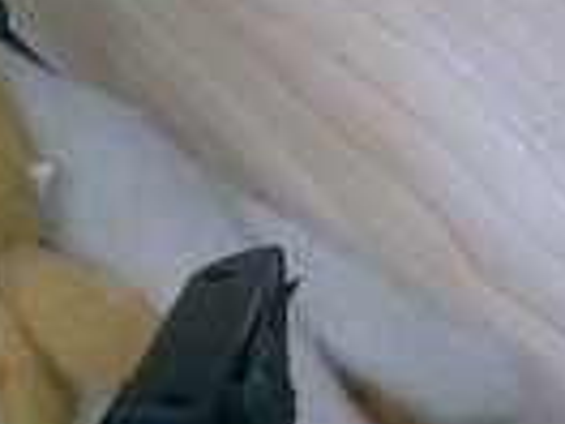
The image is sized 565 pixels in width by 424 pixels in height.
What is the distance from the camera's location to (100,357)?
6.63 inches

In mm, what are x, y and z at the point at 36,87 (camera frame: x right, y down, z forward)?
(-48, -24, 192)

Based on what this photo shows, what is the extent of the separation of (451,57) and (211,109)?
62mm

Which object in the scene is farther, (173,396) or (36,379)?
(36,379)

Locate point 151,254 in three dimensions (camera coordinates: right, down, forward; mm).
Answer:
(-24, 8, 177)

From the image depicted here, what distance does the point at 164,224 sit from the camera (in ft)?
0.589

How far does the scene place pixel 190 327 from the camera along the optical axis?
8.6 cm

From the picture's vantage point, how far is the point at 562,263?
0.198 m

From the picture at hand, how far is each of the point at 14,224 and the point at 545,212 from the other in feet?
0.365

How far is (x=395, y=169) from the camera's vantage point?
0.219 meters

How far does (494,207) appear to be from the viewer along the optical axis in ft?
0.683

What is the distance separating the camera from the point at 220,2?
0.846 ft

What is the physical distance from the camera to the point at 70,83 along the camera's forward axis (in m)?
0.197

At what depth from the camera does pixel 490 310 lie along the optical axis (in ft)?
0.643

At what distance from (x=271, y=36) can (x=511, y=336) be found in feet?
0.343

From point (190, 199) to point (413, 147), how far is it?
0.204 ft

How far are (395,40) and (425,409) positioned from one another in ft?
0.351

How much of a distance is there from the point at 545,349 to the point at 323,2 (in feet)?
0.370

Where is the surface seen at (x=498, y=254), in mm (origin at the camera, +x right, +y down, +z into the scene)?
(48, 10, 202)
